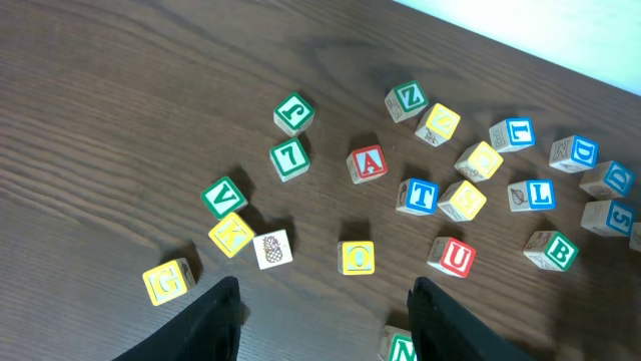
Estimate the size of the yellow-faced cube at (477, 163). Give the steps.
True size ≈ 3.9 cm
Edges: (466, 176), (493, 148)
Size in pixels = √((493 - 466)² + (176 - 148)²) = 39 px
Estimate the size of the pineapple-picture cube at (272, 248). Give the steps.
True size ≈ 2.9 cm
Edges: (256, 253), (288, 245)
Size in pixels = √((288 - 256)² + (253 - 245)²) = 33 px
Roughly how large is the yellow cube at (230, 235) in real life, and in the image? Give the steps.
True size ≈ 3.1 cm
Edges: (219, 247), (243, 222)
Size in pixels = √((243 - 219)² + (247 - 222)²) = 35 px
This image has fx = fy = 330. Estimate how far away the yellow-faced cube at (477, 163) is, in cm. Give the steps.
Distance from the camera = focal length × true size / size in pixels = 330 × 3.9 / 39 = 33.0 cm
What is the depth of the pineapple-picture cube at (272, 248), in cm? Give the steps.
Distance from the camera = focal length × true size / size in pixels = 330 × 2.9 / 33 = 29.0 cm
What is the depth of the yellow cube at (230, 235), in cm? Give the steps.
Distance from the camera = focal length × true size / size in pixels = 330 × 3.1 / 35 = 29.2 cm
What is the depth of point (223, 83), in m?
0.346
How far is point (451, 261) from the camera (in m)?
0.313
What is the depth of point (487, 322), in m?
0.337
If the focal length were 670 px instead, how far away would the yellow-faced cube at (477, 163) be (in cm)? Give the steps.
Distance from the camera = focal length × true size / size in pixels = 670 × 3.9 / 39 = 67.0 cm
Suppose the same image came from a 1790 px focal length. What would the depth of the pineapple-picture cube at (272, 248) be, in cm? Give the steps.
Distance from the camera = focal length × true size / size in pixels = 1790 × 2.9 / 33 = 157.3 cm
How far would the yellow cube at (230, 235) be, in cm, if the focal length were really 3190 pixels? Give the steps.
Distance from the camera = focal length × true size / size in pixels = 3190 × 3.1 / 35 = 282.5 cm
